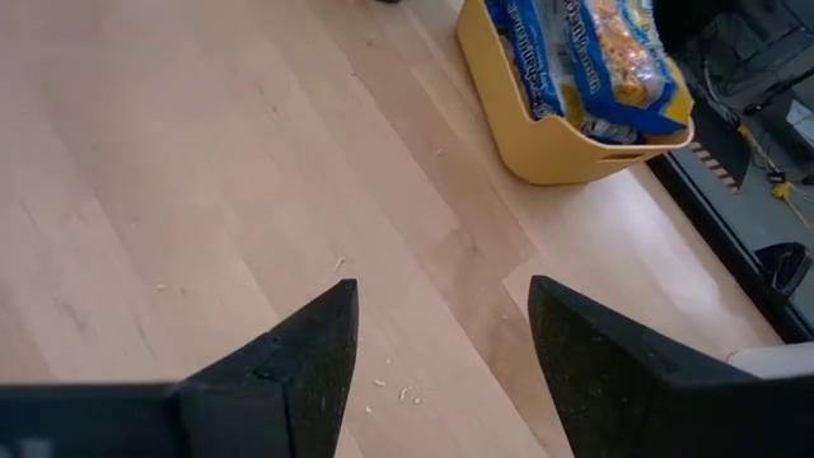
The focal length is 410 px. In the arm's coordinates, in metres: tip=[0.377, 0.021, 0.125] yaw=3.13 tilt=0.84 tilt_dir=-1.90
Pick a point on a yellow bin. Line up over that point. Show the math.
Yellow bin: at (547, 127)
Spot straight below the gripper: (341, 360)
Gap right in the picture ≈ 0.119 m
Gap up in the picture ≈ 0.149 m
Picture right, in the arm's axes = (cos(yaw), sin(yaw)) = (cos(3.13), sin(3.13)) = (-1.000, 0.012)
Picture up, in the arm's axes = (-sin(yaw), cos(yaw)) = (-0.012, -1.000)
Move = gap right × picture right + gap up × picture up = 0.119 × (-1.000, 0.012) + 0.149 × (-0.012, -1.000) = (-0.121, -0.148) m
Goal = tip + move = (0.377, 0.021) + (-0.121, -0.148) = (0.256, -0.127) m
Length of the move = √((-0.121)² + (-0.148)²) = 0.191 m
Lined up to begin with (within 0.02 m)? 0.191 ≥ 0.02, so no
